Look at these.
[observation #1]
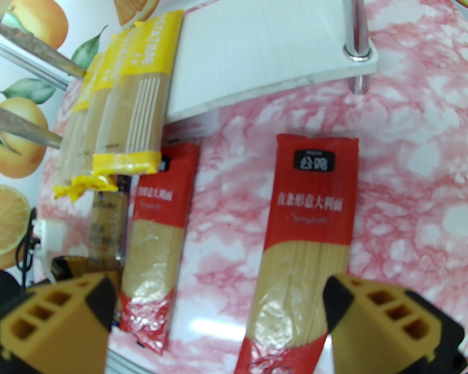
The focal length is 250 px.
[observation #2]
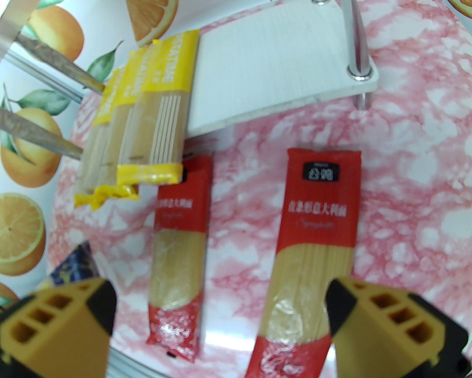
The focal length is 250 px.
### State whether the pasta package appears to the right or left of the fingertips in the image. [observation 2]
Right

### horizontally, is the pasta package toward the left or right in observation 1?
Right

